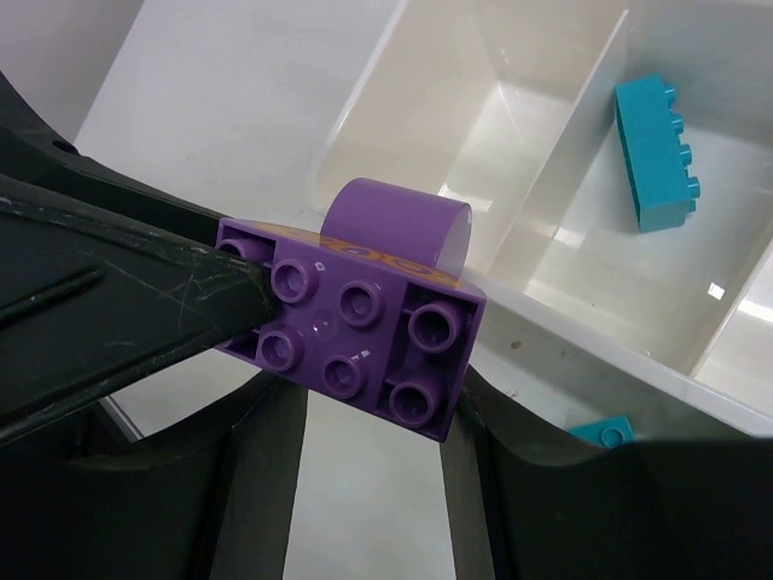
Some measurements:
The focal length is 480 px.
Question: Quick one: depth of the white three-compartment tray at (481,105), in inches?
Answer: Maybe 11.3 in.

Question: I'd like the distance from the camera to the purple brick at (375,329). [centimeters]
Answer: Around 9.6 cm.

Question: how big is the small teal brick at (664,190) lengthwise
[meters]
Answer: My estimate is 0.068 m.

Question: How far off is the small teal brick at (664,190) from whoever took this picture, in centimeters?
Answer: It's about 20.0 cm away.

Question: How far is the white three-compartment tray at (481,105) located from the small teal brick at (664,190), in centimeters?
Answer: They're about 12.7 cm apart.

